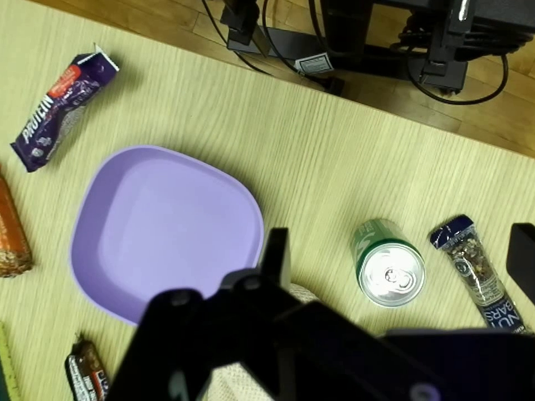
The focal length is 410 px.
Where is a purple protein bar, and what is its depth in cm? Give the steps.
Pixel: (66, 108)
Opposite edges: (20, 160), (105, 53)
Size in the image = sqrt((105 - 20)^2 + (160 - 53)^2) = 137 px
True size: about 14.0 cm
Distance = focal length * true size / size in the image = 410 * 14.0 / 137 = 41.9 cm
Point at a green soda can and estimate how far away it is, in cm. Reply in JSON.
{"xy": [380, 239], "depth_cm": 33.5}
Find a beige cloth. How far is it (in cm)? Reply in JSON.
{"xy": [235, 384], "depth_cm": 37.8}
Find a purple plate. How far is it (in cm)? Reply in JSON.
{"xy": [168, 223], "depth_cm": 43.4}
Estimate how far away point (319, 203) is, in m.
0.43
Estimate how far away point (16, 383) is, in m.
0.46
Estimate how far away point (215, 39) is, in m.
1.13
